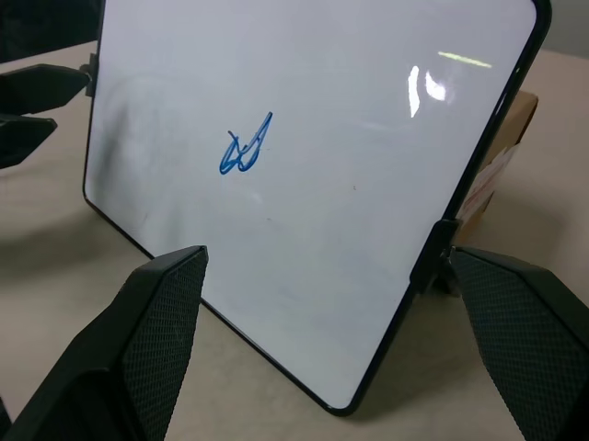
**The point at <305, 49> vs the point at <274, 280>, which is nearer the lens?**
point at <305, 49>

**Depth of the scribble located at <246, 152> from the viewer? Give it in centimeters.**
20.6

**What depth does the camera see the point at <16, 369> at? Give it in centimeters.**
21.2

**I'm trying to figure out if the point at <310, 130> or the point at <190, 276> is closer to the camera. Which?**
point at <190, 276>

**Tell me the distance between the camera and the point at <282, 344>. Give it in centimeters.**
20.8

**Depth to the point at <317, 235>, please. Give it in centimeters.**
18.6

